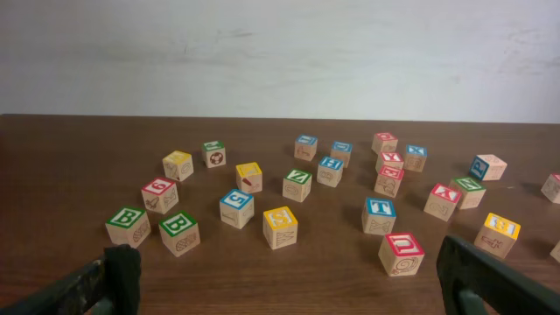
From the image, the width of the block at pixel <401, 252> is estimated at 44 mm.
The picture puts the block at pixel <401, 252> at a depth of 276 mm.
The Euclidean distance from the cube at pixel <127, 226> to the block at pixel <401, 252> measures 279 mm.
